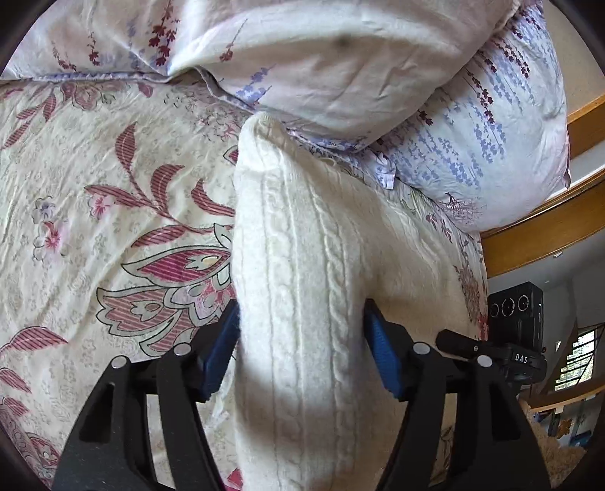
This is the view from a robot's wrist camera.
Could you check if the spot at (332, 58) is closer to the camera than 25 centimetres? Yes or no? Yes
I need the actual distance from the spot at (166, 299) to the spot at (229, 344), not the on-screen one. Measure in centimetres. About 4.6 centimetres
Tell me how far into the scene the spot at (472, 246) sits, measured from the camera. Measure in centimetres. About 45.4 centimetres
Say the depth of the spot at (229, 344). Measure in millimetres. About 86 millimetres
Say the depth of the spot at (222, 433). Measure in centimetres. About 8.5 centimetres
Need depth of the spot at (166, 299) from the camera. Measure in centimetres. About 10.3 centimetres
